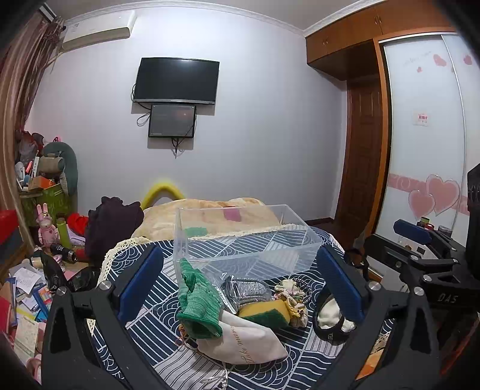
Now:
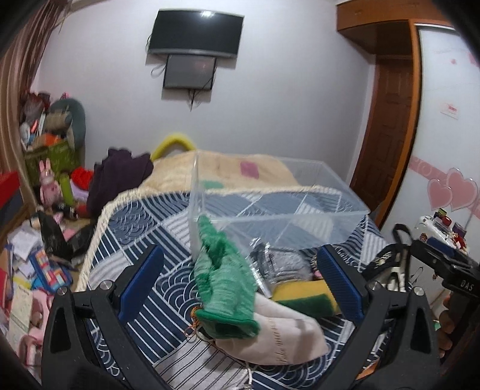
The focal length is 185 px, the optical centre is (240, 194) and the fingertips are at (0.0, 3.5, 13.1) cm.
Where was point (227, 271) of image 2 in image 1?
[197, 292]
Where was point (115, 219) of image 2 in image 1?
[117, 262]
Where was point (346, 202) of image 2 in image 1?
[311, 235]
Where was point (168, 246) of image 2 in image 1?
[160, 283]
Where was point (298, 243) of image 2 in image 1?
[265, 275]
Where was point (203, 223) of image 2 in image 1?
[183, 263]
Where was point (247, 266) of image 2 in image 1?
[215, 291]
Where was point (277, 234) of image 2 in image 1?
[247, 269]
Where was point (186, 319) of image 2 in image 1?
[177, 334]
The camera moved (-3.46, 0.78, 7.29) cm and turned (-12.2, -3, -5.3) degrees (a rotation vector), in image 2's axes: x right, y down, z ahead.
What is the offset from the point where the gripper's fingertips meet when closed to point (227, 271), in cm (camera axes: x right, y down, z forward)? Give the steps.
In image 1: (197, 292)
Lens distortion: too large to triangulate
Estimated depth ≈ 12.0 cm
Right of the camera ≈ -0.9 cm
Down from the camera ≈ 5.3 cm
From the fingertips = (right, down, depth) - fingertips = (-0.9, 5.3, 12.0) - (0.0, 3.5, 13.1) = (-0.9, 1.8, -1.1) cm
Between the fingers? maybe
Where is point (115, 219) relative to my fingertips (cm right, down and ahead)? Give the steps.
In image 1: (117, 262)
Lens distortion: too large to triangulate
Estimated depth ≈ 24.4 cm
Right of the camera ≈ -19.8 cm
Down from the camera ≈ 4.0 cm
From the fingertips = (right, down, depth) - fingertips = (-19.8, 4.0, 24.4) - (0.0, 3.5, 13.1) = (-19.8, 0.5, 11.3) cm
Between the fingers? no
